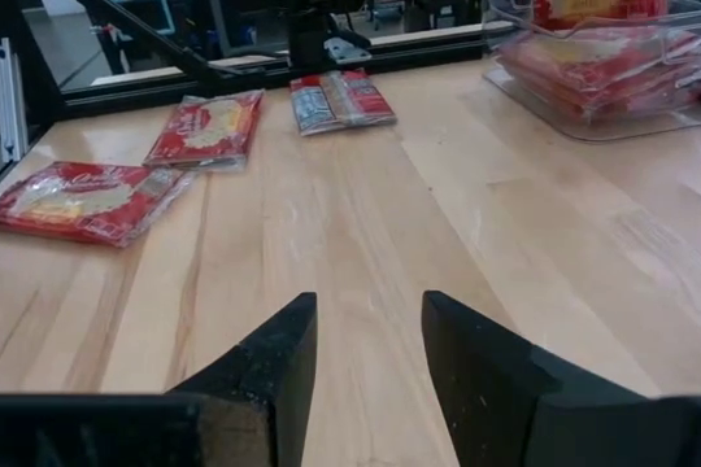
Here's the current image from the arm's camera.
**Question for the scene: gripper goes 700 millimeters ahead in its facing direction — is the red wrapper near (339, 103) still beyond it?**
no

**The red popcorn bag near (90, 203): left or right of the hand?**
Compared with the jaws, the red popcorn bag near (90, 203) is off to the left.

**How far must you still advance to be level with the red popcorn bag near (90, 203) in mm? A rough figure will do.**
The remaining forward travel before the fingers are even with the red popcorn bag near (90, 203) is 242 millimeters.

**In the eye-in-hand camera, how far vertically is the red wrapper near (339, 103) from the gripper's approach line in mm? A rough figure will do.**
Relative to where the jaws point in the wrist view, the red wrapper near (339, 103) is 29 millimeters up.

